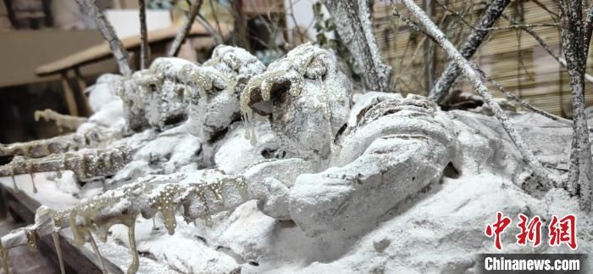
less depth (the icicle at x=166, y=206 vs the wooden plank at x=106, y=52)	the icicle
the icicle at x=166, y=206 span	0.07 metres
